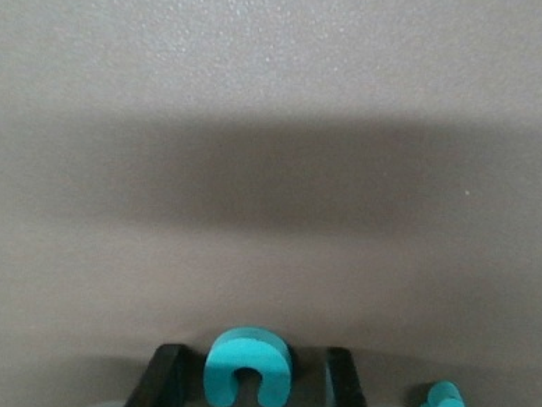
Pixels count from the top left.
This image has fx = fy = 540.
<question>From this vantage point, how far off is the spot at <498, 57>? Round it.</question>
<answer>Around 14 cm.</answer>
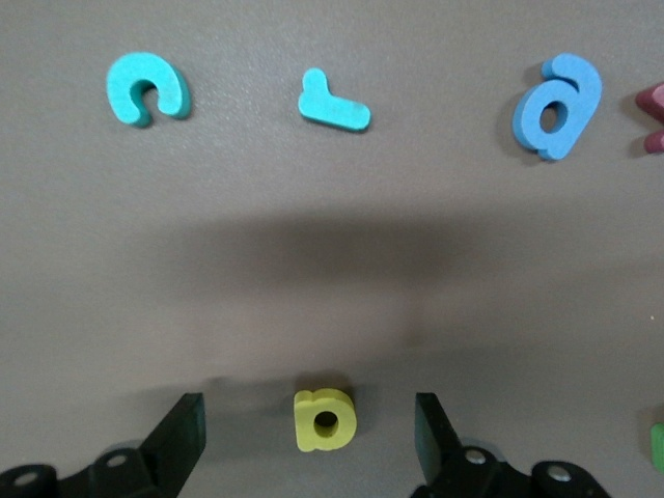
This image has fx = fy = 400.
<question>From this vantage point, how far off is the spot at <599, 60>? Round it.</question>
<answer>Around 15 cm.</answer>
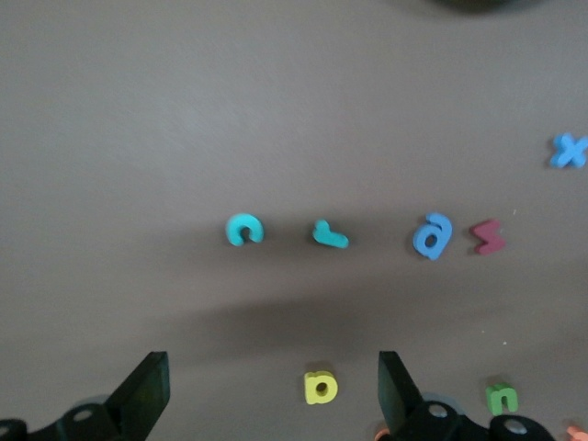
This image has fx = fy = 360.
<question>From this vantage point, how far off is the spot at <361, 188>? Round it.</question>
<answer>Around 27 cm.</answer>
